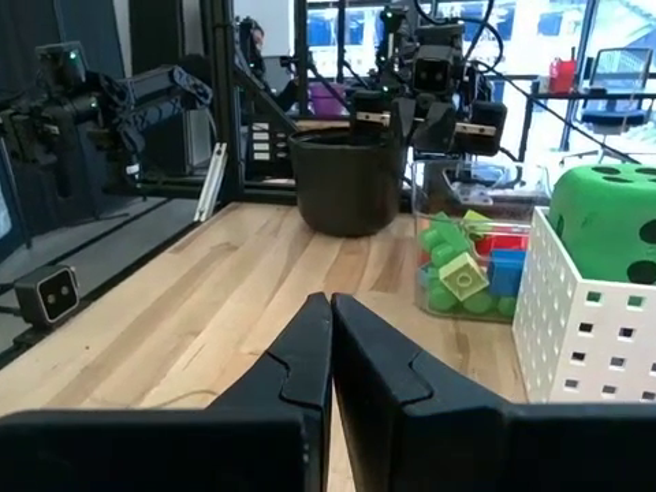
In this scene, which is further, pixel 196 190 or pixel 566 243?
pixel 196 190

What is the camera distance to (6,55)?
212.0 cm

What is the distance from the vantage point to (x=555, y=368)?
28.2 centimetres

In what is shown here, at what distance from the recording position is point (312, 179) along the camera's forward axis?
2.011ft

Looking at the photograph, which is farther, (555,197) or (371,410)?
(555,197)

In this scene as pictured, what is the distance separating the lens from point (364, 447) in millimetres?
77

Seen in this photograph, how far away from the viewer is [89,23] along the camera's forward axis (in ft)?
8.789

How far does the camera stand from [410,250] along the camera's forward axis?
604 mm

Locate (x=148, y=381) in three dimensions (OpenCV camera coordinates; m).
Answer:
(-0.146, 0.111, 0.352)

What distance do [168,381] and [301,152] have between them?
14.03 inches

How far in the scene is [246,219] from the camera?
0.722 metres

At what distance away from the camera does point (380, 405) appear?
0.217 ft

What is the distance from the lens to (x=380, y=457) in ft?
0.222

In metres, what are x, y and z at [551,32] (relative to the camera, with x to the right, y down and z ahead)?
(1.764, -1.695, 3.616)

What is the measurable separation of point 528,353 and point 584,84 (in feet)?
13.094

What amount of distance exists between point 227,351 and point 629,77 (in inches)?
166.64

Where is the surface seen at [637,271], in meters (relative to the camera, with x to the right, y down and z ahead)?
(0.188, 0.015, 0.283)

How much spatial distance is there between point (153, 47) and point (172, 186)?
2867mm

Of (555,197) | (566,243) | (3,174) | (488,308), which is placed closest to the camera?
(566,243)

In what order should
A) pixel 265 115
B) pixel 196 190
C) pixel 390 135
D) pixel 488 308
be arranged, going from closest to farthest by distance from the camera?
1. pixel 488 308
2. pixel 390 135
3. pixel 265 115
4. pixel 196 190

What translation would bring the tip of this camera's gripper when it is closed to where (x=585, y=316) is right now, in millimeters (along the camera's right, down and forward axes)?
(142, 22, 150)

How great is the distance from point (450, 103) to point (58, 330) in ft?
1.606

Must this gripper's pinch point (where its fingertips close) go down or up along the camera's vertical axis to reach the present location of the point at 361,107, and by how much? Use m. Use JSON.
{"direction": "up", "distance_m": 0.197}

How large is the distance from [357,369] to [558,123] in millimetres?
4159

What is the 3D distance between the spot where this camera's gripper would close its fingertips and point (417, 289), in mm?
379

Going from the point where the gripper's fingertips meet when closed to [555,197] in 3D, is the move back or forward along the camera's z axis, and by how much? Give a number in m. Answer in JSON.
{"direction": "forward", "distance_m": 0.228}

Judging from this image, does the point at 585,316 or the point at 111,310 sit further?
the point at 111,310
